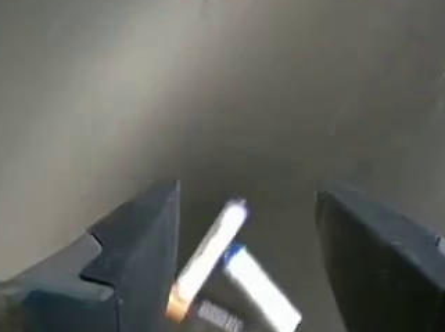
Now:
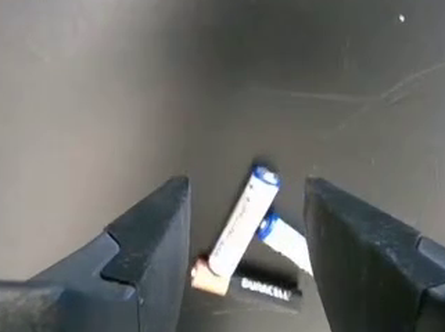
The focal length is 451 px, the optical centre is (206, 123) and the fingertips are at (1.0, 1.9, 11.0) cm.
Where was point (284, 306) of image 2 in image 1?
out of view
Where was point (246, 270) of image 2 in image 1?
[204, 298]
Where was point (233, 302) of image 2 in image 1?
[187, 331]
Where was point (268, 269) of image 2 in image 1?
[223, 299]
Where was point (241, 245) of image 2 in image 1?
[205, 271]
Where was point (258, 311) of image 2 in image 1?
out of view
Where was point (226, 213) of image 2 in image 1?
[198, 238]
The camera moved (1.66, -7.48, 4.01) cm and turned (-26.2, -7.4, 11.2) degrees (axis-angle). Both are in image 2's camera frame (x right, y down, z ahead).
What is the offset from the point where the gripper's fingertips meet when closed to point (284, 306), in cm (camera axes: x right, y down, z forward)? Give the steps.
Match in image 1: out of view, so can't triangulate
Estimated depth ≈ 16.8 cm
Right of the camera = (x − centre x) × depth / focal length = (284 − 206) × 16.8 / 451 = 2.9 cm
Down from the camera = (y − centre y) × depth / focal length = (306 − 123) × 16.8 / 451 = 6.8 cm
Offset = (right, down, depth) − fingertips = (2.9, 6.8, 16.8) − (1.0, 1.9, 11.0) = (1.9, 4.9, 5.8) cm
Between the fingers? no
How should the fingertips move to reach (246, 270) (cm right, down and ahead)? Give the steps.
Match in image 1: (204, 298)
Lens distortion: small
With the camera's turn undone = (204, 298) rotated by (26.2, 7.4, -11.2) degrees = (274, 77)
Disparity in y = 77 − 270 = -193 px
Pixels from centre = 77 − 123 = -46 px
Depth = (focal length × move down − pixels from centre × move ahead) / disparity = (451 × (-7.48) − (-46) × 4.01) / (-193) = (-3373.48 − (-184.46)) / (-193) = -3189.02 / (-193) = 16.5 cm
Right of the camera = (x − centre x) × depth / focal length = (246 − 206) × 16.5 / 451 = 1.5 cm
Down from the camera = (y − centre y) × depth / focal length = (270 − 123) × 16.5 / 451 = 5.4 cm
Offset = (right, down, depth) − fingertips = (1.5, 5.4, 16.5) − (1.0, 1.9, 11.0) = (0.5, 3.5, 5.5) cm
Between the fingers? no
